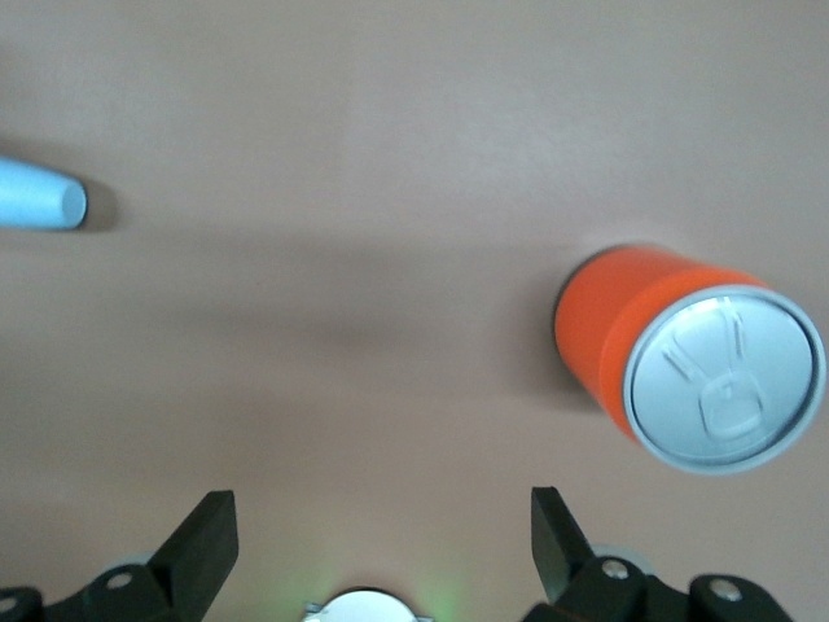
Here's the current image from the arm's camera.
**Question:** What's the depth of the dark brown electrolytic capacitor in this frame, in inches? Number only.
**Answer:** no dark brown electrolytic capacitor in this image

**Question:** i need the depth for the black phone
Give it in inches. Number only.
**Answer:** not in frame

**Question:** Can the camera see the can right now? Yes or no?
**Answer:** yes

